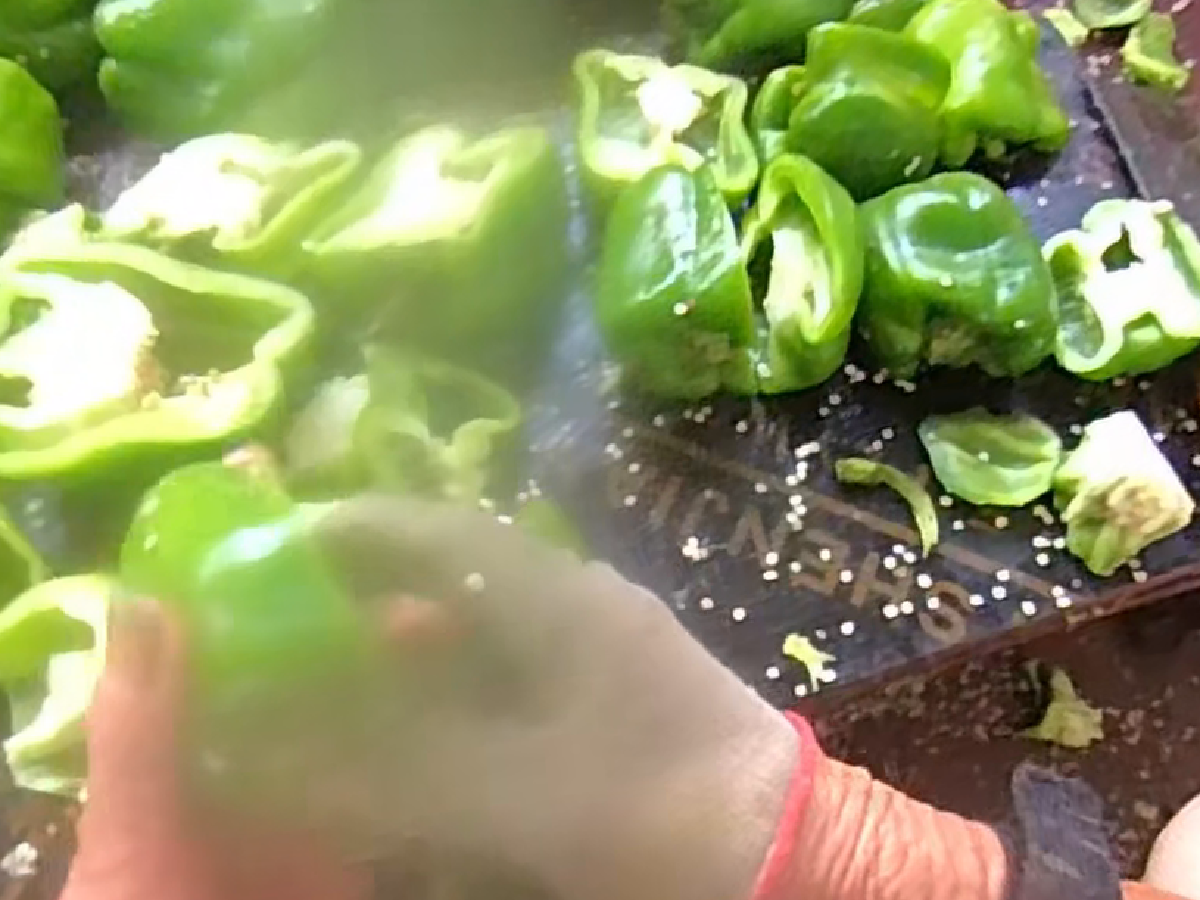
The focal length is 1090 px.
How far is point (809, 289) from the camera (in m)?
0.412
